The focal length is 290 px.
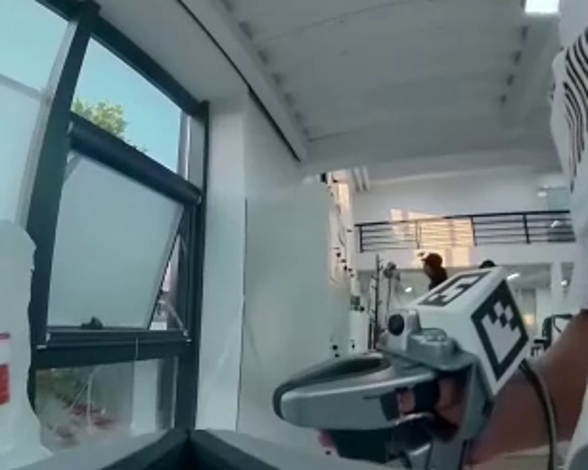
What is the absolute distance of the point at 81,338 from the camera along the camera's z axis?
776 mm

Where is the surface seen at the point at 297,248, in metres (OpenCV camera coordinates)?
(0.020, 0.063, 1.426)

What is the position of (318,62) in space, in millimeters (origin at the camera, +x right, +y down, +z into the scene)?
(233, -1210, 2045)

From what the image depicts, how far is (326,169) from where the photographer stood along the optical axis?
2956mm

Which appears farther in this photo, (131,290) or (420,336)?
(131,290)

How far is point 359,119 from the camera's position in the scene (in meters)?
2.70

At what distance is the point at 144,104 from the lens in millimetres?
1446

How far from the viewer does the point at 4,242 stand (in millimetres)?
255

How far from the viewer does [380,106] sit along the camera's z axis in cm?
252.3

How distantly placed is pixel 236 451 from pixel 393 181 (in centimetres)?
796.4

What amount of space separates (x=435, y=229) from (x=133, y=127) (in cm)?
692.2

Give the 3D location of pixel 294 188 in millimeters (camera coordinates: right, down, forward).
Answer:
(4, -232, 1524)

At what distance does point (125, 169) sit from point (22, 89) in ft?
1.80

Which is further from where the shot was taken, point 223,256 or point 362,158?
point 362,158

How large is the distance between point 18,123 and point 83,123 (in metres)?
0.24

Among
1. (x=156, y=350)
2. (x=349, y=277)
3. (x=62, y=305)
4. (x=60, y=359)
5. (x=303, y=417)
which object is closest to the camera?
(x=303, y=417)

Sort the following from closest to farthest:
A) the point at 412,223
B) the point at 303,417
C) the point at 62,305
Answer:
the point at 303,417 < the point at 62,305 < the point at 412,223

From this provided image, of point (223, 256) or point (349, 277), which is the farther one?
point (349, 277)

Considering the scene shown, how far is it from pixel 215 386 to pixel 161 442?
145.4 cm

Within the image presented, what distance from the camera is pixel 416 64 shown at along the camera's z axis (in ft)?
6.75

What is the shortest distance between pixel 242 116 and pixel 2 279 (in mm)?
1736

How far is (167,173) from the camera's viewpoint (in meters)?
1.38

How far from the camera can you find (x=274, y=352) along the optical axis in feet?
4.29
